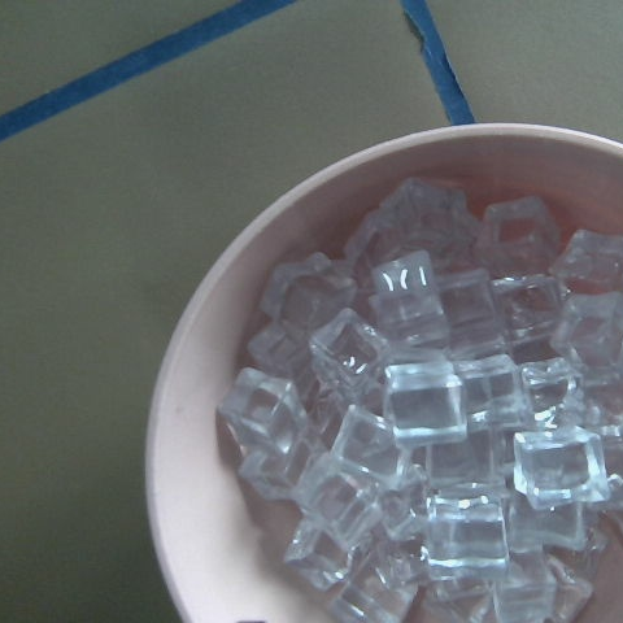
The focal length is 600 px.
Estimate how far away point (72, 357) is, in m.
0.275
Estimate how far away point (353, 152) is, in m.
0.264
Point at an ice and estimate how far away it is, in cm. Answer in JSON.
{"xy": [561, 470], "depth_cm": 19.0}
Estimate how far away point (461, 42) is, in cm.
25.9
